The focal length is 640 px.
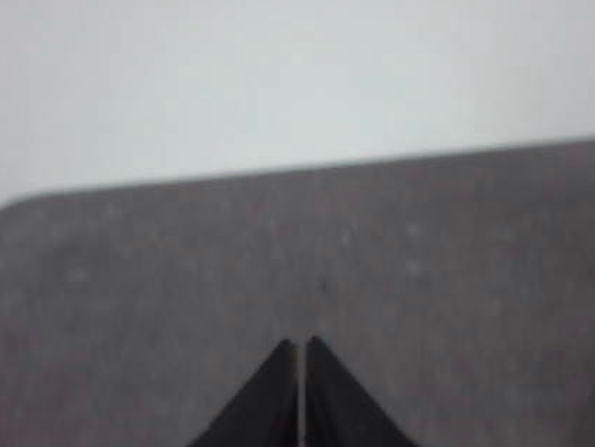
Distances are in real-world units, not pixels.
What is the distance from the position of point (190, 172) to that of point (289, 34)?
0.636 feet

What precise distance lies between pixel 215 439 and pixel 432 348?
368 millimetres

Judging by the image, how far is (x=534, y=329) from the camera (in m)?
0.445

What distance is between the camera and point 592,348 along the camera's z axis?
42.2 cm

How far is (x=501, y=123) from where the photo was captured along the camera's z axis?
747mm

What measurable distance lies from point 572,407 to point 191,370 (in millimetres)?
236

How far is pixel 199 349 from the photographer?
17.93 inches

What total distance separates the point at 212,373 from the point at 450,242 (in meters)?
0.249

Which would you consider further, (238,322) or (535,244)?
(535,244)

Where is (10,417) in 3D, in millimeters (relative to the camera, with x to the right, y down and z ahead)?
(-177, 120, 408)

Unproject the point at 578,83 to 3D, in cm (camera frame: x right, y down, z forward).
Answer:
(32.0, -16.0, 73.2)

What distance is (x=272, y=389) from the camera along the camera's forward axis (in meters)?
0.101

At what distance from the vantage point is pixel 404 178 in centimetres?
70.9

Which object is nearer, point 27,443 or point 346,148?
point 27,443

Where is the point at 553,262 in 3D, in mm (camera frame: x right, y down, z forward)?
(206, 32, 524)

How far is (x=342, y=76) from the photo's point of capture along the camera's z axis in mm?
710

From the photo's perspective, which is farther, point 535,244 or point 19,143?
point 19,143

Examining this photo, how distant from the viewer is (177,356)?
451 millimetres

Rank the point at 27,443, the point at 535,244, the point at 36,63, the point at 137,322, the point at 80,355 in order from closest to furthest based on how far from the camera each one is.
the point at 27,443 → the point at 80,355 → the point at 137,322 → the point at 535,244 → the point at 36,63

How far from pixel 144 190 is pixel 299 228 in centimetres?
22.1

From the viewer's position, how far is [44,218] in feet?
2.272

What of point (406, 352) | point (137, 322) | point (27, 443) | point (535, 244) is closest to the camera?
point (27, 443)

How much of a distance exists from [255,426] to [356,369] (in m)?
0.342
